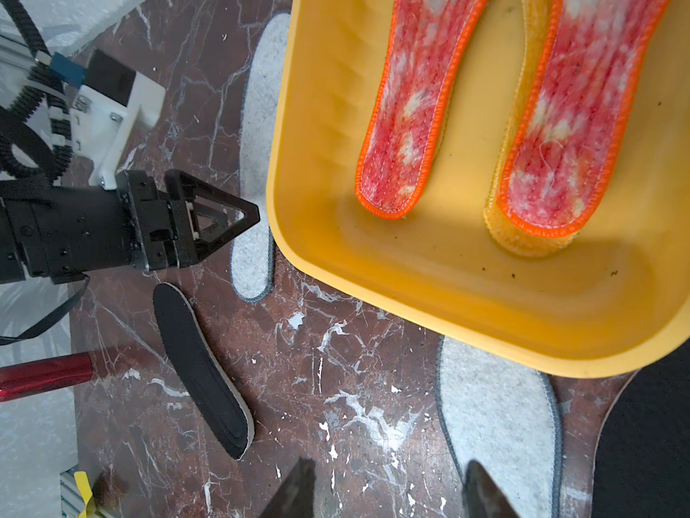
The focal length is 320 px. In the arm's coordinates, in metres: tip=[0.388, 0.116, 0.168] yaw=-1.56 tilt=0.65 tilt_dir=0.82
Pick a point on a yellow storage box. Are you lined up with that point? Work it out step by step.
Yellow storage box: pixel (483, 343)
Going straight down, the gripper lands at: (489, 360)
Error right in the image ≈ 0.009 m
Error up in the image ≈ 0.023 m
Image right, in the arm's axes = (cos(yaw), sin(yaw)) = (cos(-1.56), sin(-1.56)) = (0.011, -1.000)
Image up, in the arm's axes = (-sin(yaw), cos(yaw)) = (1.000, 0.011)
Move = error right · image right + error up · image up = 0.009 · (0.011, -1.000) + 0.023 · (1.000, 0.011) = (0.023, -0.009) m
Target = tip + move = (0.388, 0.116) + (0.023, -0.009) = (0.411, 0.107) m
Length of the move = √(0.023² + (-0.009)²) = 0.025 m
Lined up (within 0.02 m)? 0.025 ≥ 0.02, so no
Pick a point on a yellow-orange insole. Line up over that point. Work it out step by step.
Yellow-orange insole: pixel (527, 243)
Going straight down, the gripper lands at: (489, 360)
Error right in the image ≈ 0.024 m
Error up in the image ≈ 0.075 m
Image right, in the arm's axes = (cos(yaw), sin(yaw)) = (cos(-1.56), sin(-1.56)) = (0.011, -1.000)
Image up, in the arm's axes = (-sin(yaw), cos(yaw)) = (1.000, 0.011)
Move = error right · image right + error up · image up = 0.024 · (0.011, -1.000) + 0.075 · (1.000, 0.011) = (0.075, -0.023) m
Target = tip + move = (0.388, 0.116) + (0.075, -0.023) = (0.463, 0.093) m
Length of the move = √(0.075² + (-0.023)²) = 0.078 m
Lined up to begin with (within 0.02 m)? 0.078 ≥ 0.02, so no
